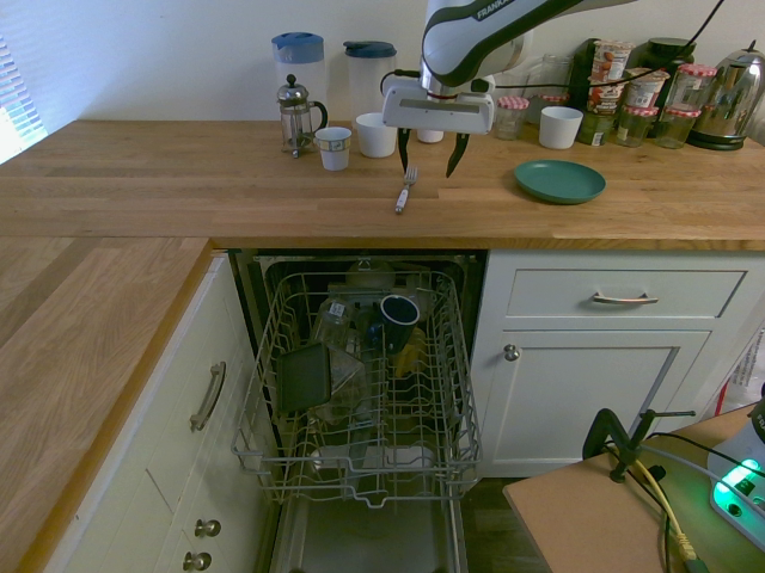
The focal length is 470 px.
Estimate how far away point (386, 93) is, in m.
0.823
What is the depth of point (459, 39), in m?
0.620
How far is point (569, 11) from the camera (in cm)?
55.0
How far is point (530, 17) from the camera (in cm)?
55.7
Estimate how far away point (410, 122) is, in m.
0.854
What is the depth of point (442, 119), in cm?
84.9
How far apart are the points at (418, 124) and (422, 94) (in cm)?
5.4
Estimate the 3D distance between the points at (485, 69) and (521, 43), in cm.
7.1
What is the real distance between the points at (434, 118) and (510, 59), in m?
0.186
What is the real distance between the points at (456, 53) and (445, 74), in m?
0.033
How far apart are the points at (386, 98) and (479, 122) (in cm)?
17.2
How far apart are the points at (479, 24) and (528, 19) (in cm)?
6.4
